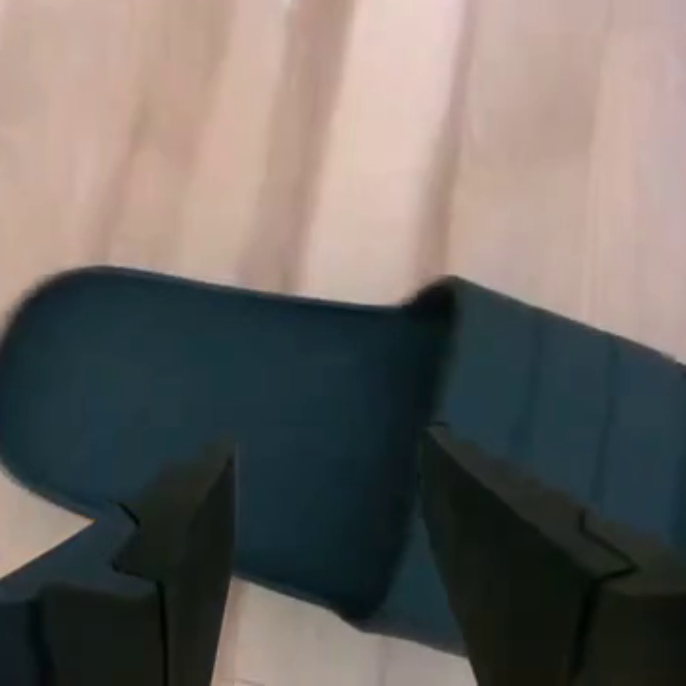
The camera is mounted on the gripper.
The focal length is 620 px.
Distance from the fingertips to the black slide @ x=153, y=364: 0.09 meters.
